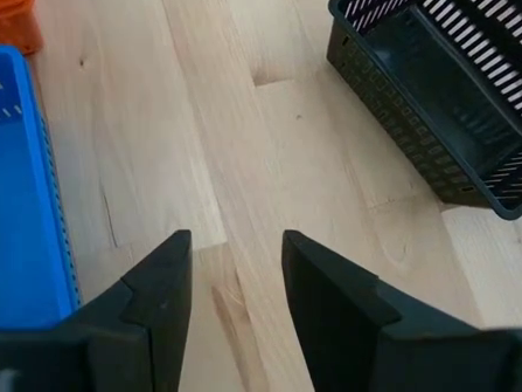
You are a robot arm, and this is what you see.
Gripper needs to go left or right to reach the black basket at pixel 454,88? Right
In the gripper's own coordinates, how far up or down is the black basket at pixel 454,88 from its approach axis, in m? Up 0.024 m
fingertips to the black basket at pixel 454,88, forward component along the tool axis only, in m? Approximately 0.183 m
